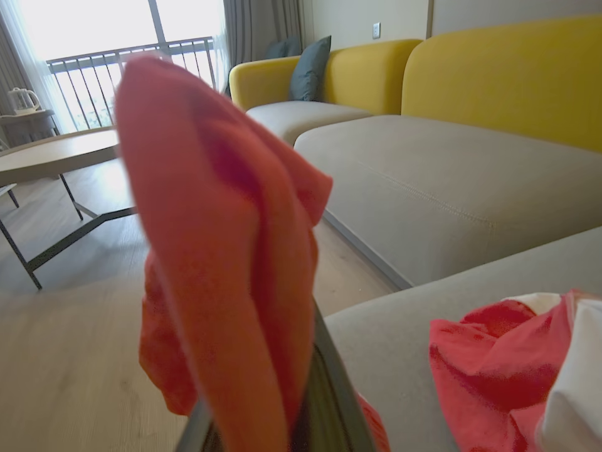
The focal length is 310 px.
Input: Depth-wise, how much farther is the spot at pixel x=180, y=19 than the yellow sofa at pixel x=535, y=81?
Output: Around 213 cm, I think.
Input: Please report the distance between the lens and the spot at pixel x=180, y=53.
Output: Its depth is about 319 cm.
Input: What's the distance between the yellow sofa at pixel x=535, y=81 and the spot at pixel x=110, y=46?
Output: Estimated: 357 cm.
